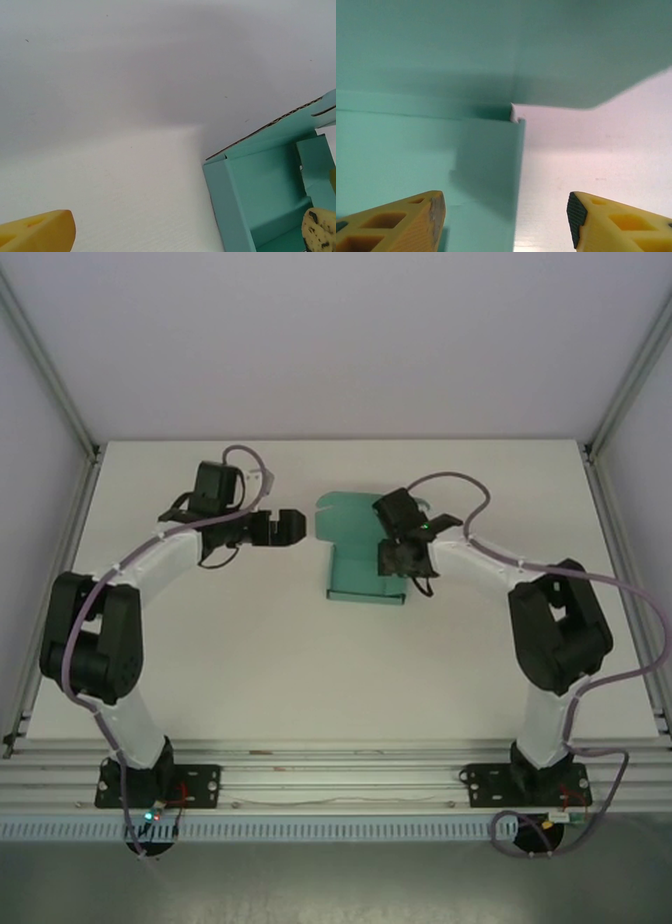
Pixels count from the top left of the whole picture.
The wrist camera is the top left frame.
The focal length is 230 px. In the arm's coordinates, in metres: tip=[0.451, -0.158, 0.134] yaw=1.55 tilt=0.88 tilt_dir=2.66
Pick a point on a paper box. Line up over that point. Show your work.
Paper box: pixel (266, 200)
Spot straight below the gripper: (123, 213)
Gap right in the picture ≈ 0.163 m
Gap up in the picture ≈ 0.013 m
Picture right, in the arm's axes = (cos(yaw), sin(yaw)) = (cos(1.55), sin(1.55)) = (0.021, 1.000)
Picture up, in the arm's axes = (-sin(yaw), cos(yaw)) = (-1.000, 0.021)
Move = gap right × picture right + gap up × picture up = 0.163 × (0.021, 1.000) + 0.013 × (-1.000, 0.021) = (-0.010, 0.163) m
Target = tip + move = (0.451, -0.158) + (-0.010, 0.163) = (0.441, 0.005) m
Distance to move = √((-0.010)² + 0.163²) = 0.163 m
Lined up before moving (within 0.02 m)? 0.163 ≥ 0.02, so no
